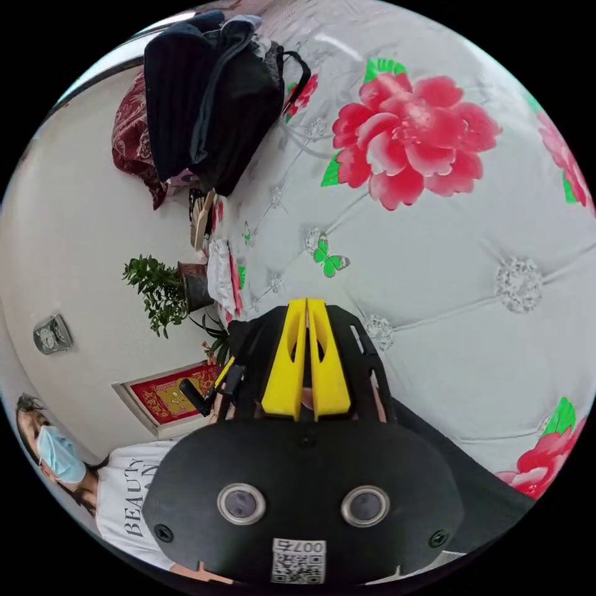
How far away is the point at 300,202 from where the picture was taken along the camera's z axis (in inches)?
7.75

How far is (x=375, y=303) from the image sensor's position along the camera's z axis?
14.4 cm

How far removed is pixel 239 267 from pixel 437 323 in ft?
1.375

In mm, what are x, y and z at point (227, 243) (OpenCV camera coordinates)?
(-214, -179, 480)

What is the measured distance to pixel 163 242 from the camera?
904mm

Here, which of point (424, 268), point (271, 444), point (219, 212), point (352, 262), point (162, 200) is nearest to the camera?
point (271, 444)

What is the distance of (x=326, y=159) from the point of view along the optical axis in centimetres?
14.7

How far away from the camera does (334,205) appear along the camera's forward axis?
157 mm

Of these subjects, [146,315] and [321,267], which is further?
[146,315]

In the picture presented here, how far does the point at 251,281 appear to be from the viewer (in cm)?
37.6

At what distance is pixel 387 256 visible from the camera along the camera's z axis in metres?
0.127

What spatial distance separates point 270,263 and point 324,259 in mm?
130

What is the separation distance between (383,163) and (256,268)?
11.34 inches

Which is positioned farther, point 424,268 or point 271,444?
point 424,268

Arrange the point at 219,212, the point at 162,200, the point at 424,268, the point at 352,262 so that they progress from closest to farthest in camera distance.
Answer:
the point at 424,268 → the point at 352,262 → the point at 219,212 → the point at 162,200

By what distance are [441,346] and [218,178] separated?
0.490m

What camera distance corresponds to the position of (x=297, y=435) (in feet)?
0.147

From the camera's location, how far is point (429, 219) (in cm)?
9.2

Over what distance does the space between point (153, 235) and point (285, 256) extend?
45.82 inches

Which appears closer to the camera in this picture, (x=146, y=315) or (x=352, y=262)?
(x=352, y=262)

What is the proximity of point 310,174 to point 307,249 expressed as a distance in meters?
0.092

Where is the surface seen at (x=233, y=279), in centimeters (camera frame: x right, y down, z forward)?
(-19.1, -6.8, 48.8)

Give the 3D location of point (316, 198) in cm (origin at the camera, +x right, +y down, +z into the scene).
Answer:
(2.0, -11.7, 17.4)
